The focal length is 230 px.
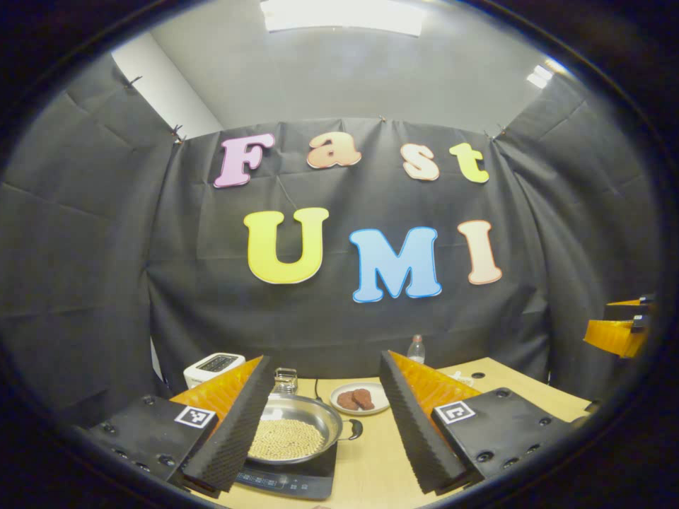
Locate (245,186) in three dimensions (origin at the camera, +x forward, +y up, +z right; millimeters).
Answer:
(932, 362, -428)

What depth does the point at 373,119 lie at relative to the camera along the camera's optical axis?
106.0cm

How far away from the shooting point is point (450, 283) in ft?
2.83

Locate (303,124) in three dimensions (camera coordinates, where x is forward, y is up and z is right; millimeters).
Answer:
(1048, 818, -183)

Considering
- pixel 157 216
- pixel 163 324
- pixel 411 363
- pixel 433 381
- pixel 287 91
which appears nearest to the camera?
pixel 433 381

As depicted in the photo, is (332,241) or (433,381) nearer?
(433,381)

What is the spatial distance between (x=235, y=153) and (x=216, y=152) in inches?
4.95

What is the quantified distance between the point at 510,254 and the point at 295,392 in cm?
116.2

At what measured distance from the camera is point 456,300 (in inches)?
33.39

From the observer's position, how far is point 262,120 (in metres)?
2.07

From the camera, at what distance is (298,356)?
815 millimetres

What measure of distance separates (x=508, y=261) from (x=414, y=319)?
22.87 inches

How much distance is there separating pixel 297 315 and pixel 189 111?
2229mm

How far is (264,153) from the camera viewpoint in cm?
98.8

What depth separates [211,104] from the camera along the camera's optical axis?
5.373 feet

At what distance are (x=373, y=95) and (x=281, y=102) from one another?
37.91 inches

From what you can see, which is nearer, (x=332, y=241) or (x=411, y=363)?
(x=411, y=363)

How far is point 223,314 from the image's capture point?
0.81m

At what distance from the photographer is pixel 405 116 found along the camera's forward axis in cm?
199.2

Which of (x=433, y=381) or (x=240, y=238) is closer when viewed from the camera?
(x=433, y=381)

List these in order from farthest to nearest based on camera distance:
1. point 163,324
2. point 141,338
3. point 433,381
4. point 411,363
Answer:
point 163,324 > point 141,338 > point 411,363 > point 433,381

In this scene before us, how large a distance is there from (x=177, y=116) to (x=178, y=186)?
1084mm

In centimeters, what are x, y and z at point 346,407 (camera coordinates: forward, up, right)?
(55.7, -54.4, 3.5)
